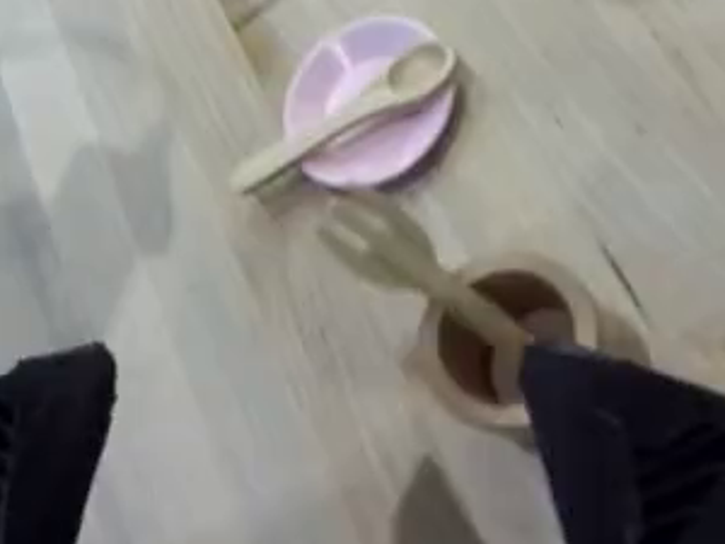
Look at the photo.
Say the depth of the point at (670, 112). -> From the viewpoint of this photo, the point at (670, 112) is 34 cm away.
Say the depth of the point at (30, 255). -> From the viewpoint of this photo, the point at (30, 255) is 45 cm away.
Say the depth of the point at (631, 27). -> From the viewpoint of this photo, the point at (631, 27) is 35 cm away.
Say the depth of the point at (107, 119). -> From the viewpoint of this photo, the point at (107, 119) is 46 cm away.
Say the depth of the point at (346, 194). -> From the viewpoint of this photo, the point at (346, 194) is 38 cm away.
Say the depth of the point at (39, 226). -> From the viewpoint of this photo, the point at (39, 226) is 46 cm away.
